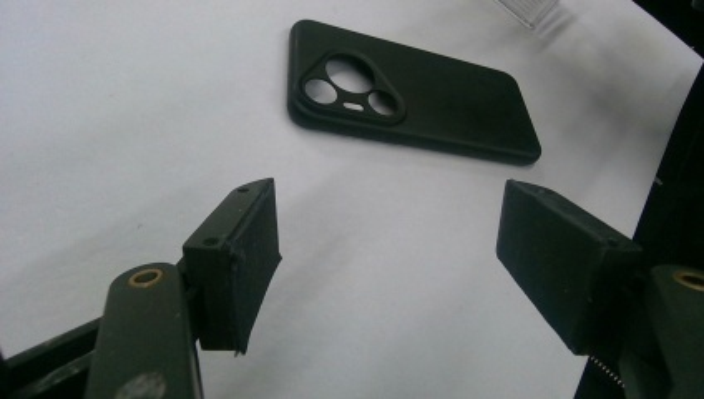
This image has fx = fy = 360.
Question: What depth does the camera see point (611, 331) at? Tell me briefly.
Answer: The distance between the lens and point (611, 331) is 7 cm.

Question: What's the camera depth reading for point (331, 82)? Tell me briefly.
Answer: The camera is separated from point (331, 82) by 19 cm.

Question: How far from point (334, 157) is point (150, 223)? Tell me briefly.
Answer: Taking depth into account, point (150, 223) and point (334, 157) are 9 cm apart.

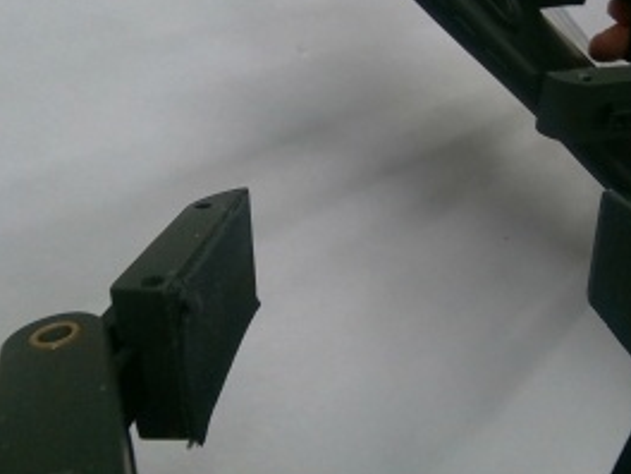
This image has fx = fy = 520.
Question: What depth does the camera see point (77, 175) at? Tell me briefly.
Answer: The distance between the lens and point (77, 175) is 19 cm.

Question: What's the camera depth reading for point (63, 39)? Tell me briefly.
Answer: The camera is separated from point (63, 39) by 20 cm.

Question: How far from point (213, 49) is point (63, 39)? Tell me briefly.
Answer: Taking depth into account, point (63, 39) and point (213, 49) are 6 cm apart.

